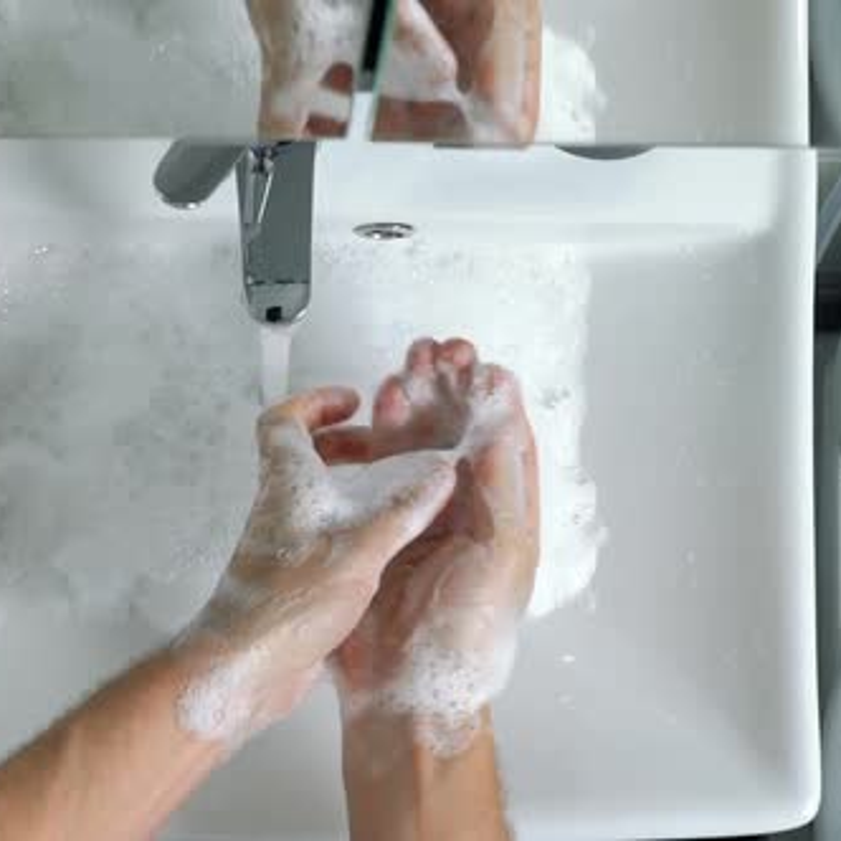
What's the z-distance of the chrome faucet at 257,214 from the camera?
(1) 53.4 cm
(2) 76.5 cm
2
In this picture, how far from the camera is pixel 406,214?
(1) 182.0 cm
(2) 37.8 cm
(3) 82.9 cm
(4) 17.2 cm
3
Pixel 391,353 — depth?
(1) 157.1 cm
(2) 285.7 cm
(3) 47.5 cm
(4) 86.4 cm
4
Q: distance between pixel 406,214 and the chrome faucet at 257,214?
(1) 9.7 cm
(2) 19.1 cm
1
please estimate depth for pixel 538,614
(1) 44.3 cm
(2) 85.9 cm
2
